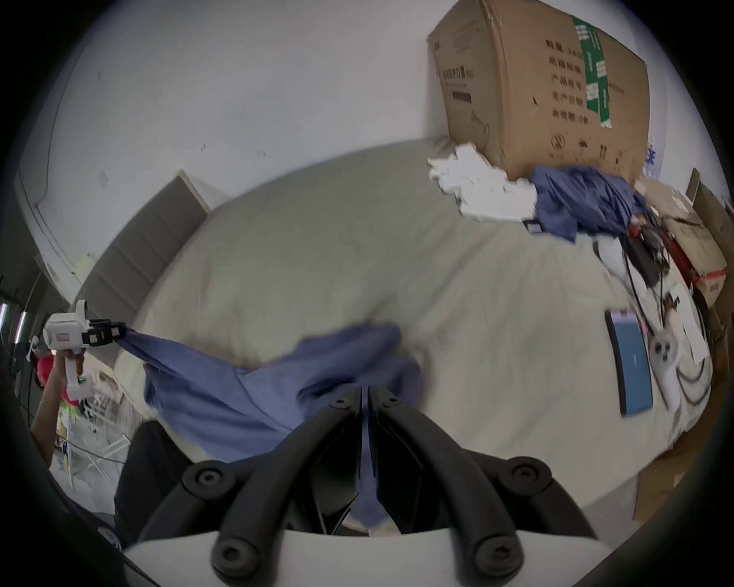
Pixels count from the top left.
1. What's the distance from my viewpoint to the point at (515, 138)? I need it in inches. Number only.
12.5
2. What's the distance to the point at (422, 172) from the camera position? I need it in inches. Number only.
22.1
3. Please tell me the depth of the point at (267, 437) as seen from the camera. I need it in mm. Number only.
233
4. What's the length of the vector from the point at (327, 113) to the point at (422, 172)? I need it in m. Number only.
0.616
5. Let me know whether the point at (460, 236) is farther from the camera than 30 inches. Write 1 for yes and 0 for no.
0
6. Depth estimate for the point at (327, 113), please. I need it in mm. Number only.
764
